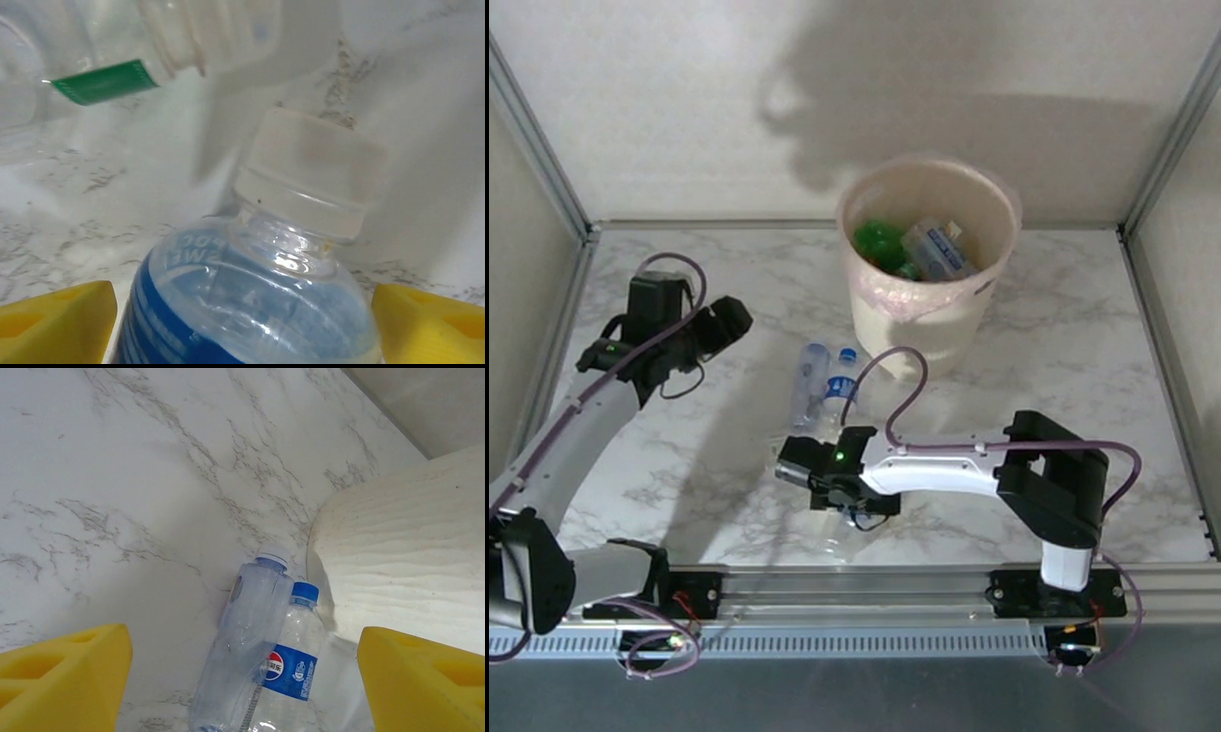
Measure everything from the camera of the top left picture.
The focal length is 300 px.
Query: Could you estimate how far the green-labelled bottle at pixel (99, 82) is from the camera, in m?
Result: Around 0.061 m.
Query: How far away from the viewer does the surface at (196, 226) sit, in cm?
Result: I'd say 10.2 cm.
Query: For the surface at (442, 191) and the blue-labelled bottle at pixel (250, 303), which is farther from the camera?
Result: The surface at (442, 191) is deeper.
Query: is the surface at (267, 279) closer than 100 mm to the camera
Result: Yep
